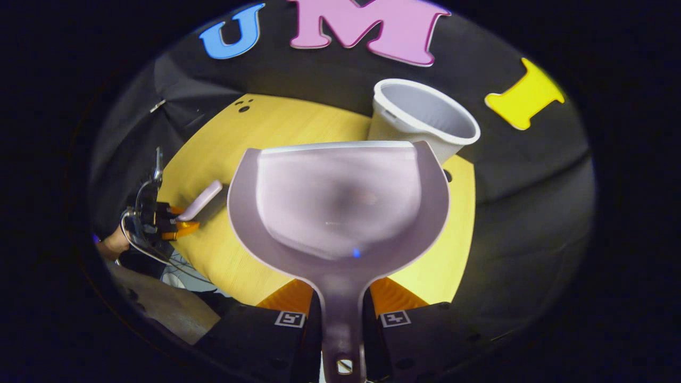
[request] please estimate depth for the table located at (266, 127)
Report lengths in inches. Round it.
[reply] Roughly 19in.
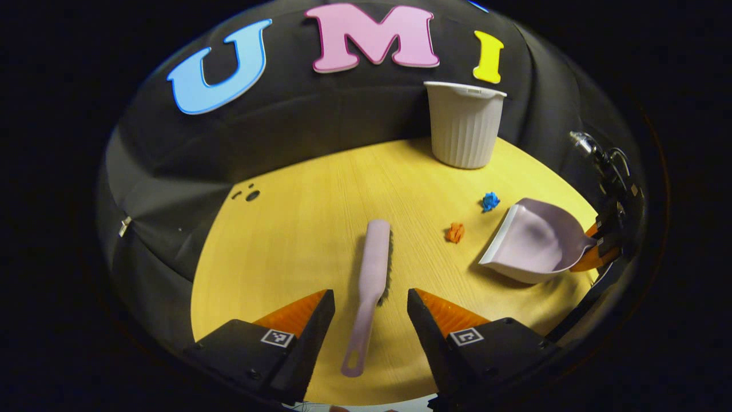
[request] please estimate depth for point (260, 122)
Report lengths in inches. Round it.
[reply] Roughly 15in.
